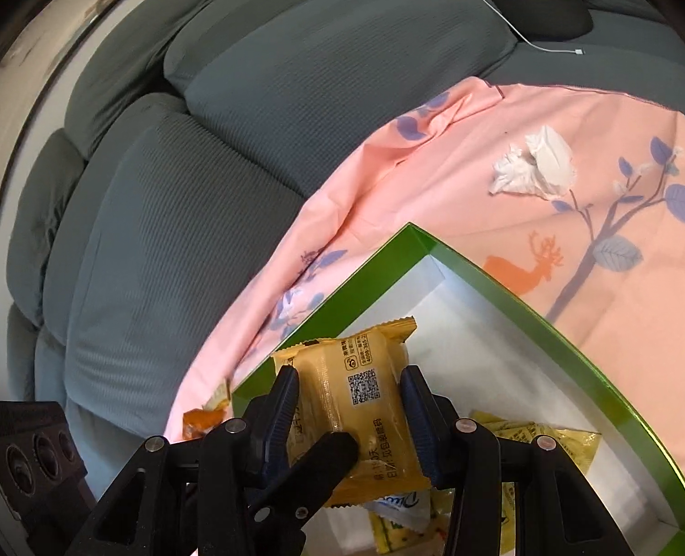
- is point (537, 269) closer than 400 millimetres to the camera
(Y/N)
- Y
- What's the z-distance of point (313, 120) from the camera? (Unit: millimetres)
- About 377 millimetres
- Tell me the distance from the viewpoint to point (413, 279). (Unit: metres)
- About 0.219 metres
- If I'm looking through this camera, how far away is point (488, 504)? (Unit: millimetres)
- About 43 millimetres
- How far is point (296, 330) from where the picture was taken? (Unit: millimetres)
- About 206 millimetres
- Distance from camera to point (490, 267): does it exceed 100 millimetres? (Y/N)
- Y
